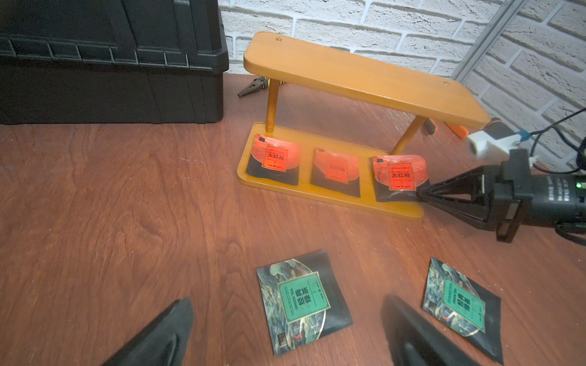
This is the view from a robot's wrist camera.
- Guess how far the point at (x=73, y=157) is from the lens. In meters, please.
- Somewhere near 0.284 m.
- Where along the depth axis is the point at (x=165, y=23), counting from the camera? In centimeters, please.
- Close to 24.3 cm.
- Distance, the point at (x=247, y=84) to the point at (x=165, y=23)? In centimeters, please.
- Best guess: 23.4 cm.
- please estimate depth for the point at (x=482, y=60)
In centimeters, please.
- Somewhere near 63.4 cm.
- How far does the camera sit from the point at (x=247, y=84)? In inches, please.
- I'd say 18.4 in.
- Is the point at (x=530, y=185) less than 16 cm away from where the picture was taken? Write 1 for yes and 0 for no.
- 0
